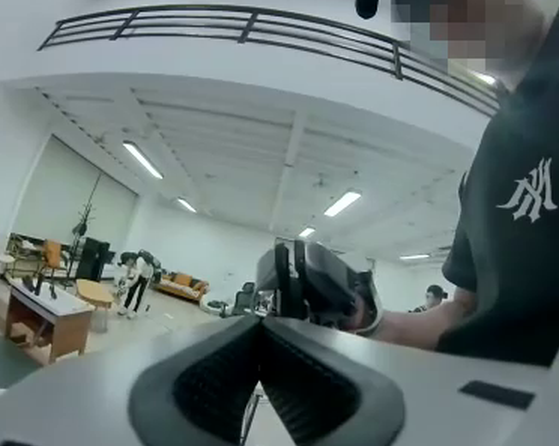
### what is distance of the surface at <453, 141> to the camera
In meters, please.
1.57 m

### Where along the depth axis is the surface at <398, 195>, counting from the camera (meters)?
3.25 m

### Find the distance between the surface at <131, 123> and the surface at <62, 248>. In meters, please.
2.92 m

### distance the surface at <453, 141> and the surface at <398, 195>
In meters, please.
1.74 m

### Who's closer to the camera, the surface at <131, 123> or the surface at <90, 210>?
the surface at <131, 123>

